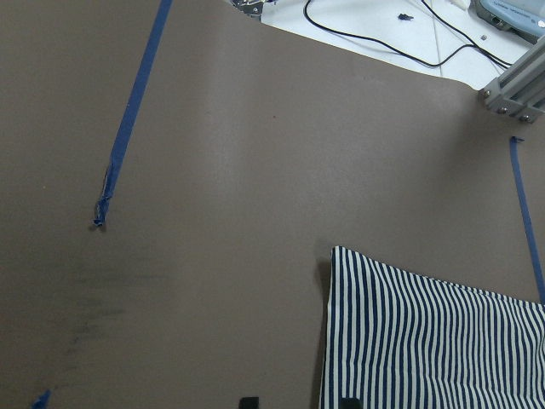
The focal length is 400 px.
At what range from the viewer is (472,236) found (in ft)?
1.232

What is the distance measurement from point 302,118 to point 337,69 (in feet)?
0.272

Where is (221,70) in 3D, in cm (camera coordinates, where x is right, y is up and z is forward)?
(-4.8, 12.8, 37.2)

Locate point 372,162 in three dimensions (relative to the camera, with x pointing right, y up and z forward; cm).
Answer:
(9.5, 4.2, 37.8)

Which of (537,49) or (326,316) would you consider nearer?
(326,316)

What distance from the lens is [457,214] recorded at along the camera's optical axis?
1.251 ft

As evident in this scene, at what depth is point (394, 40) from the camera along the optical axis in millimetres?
639

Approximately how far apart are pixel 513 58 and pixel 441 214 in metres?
0.514

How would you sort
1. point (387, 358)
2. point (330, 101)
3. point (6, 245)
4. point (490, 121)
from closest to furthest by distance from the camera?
point (6, 245) < point (387, 358) < point (330, 101) < point (490, 121)

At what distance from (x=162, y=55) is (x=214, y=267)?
0.202 m

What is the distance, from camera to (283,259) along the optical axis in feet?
1.025

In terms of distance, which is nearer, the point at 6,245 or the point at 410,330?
the point at 6,245

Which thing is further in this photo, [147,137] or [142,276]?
[147,137]

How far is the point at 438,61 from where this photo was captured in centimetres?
64.7

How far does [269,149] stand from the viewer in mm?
351

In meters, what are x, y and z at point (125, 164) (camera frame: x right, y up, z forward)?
(-0.114, 0.032, 0.307)

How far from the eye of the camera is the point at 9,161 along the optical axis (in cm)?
28.3

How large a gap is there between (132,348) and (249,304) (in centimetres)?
8.3

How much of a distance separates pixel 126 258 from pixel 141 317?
1.68 inches

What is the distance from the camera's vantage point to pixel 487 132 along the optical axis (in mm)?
442

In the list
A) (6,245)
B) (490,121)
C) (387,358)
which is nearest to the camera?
(6,245)

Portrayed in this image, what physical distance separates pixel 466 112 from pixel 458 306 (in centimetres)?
23.1

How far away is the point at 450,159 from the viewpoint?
409 millimetres
